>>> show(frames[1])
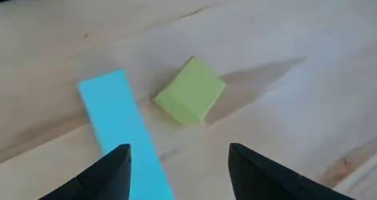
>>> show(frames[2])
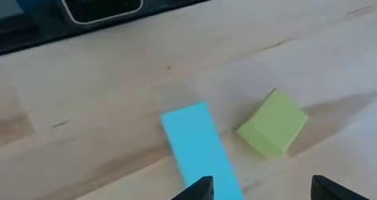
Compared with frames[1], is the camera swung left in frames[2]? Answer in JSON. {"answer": "yes"}
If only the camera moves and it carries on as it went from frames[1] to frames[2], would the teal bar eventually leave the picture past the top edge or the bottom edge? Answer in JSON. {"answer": "the bottom edge"}
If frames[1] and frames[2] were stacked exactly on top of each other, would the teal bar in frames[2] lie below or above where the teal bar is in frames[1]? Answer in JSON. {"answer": "below"}
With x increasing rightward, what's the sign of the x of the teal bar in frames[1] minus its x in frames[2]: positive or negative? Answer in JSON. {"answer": "negative"}
